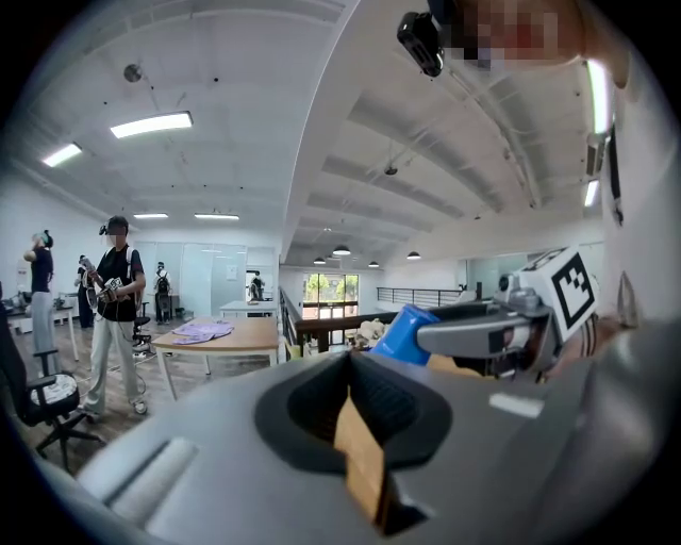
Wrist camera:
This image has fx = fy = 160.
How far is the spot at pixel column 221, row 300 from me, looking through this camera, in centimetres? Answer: I'd say 417 centimetres.
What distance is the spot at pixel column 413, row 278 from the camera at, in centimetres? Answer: Depth: 669 centimetres.
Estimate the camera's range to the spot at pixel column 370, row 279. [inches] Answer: Its depth is about 282 inches.
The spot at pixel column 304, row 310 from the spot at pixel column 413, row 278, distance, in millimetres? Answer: I'd say 4887 millimetres.
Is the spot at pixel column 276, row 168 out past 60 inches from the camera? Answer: Yes
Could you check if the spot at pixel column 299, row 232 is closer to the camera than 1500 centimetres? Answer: Yes
